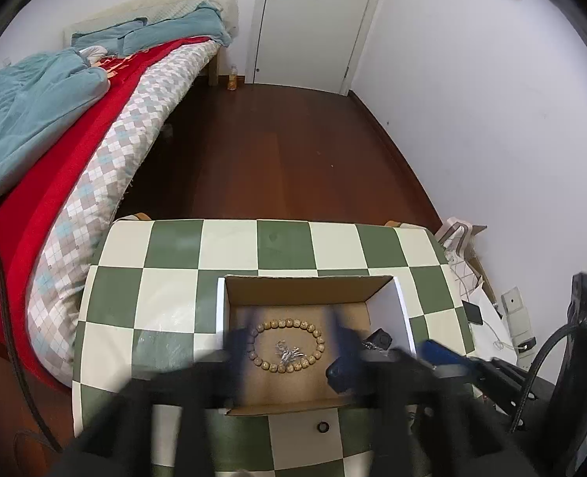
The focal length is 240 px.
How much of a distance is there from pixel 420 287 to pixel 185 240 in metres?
0.35

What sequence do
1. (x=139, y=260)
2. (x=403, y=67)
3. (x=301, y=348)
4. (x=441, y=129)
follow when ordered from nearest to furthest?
(x=301, y=348) < (x=139, y=260) < (x=441, y=129) < (x=403, y=67)

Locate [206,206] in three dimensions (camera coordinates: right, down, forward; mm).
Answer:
(-345, -130, 909)

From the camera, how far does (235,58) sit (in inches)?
61.21

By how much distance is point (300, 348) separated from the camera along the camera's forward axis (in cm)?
24.8

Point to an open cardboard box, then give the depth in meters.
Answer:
(308, 290), 0.246 meters

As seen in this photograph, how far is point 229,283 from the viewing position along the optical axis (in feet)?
0.71

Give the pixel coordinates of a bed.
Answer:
(73,146)

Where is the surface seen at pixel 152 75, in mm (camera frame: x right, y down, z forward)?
(-496, -589, 596)

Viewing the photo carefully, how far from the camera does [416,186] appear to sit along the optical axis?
1.20 metres

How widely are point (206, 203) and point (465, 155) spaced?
3.794 ft

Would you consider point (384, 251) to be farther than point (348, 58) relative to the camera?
No

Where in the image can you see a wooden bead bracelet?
(288,328)

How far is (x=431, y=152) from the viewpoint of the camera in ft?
3.50

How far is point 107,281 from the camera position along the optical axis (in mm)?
242

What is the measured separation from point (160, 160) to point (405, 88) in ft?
4.91

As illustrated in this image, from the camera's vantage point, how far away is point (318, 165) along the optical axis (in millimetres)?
1203

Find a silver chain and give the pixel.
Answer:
(290, 353)

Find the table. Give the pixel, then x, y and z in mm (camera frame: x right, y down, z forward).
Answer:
(171, 287), at (-149, 58, 262)

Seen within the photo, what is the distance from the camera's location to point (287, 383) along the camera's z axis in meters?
0.22

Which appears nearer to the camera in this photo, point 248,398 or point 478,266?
point 248,398

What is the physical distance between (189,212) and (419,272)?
0.82 meters
